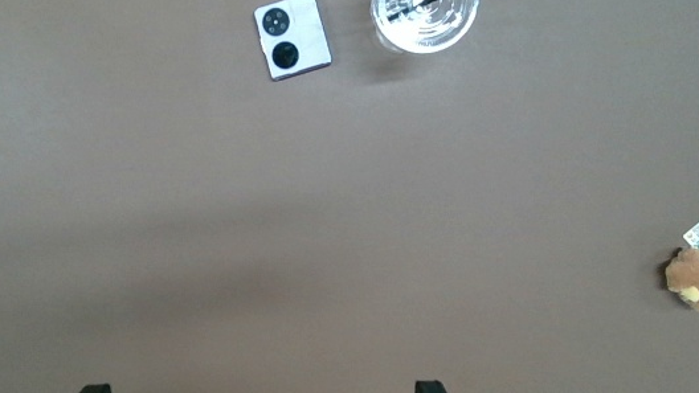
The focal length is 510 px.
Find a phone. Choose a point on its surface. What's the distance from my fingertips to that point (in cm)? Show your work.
Where the fingertips would meet: pixel (264, 391), depth ~ 16.4 cm
Phone: pixel (293, 40), depth ~ 61.0 cm
Ahead = object depth - fingertip depth = 61.0 - 16.4 = 44.6 cm
Right of the fingertips ~ 0.5 cm
Down from the fingertips ~ -25.5 cm
Distance = sqrt(ahead**2 + right**2 + down**2) = sqrt(44.6**2 + 0.5**2 + (-25.5)**2) = 51.4 cm
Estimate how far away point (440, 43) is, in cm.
47.9
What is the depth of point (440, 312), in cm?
66.5
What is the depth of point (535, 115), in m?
0.620
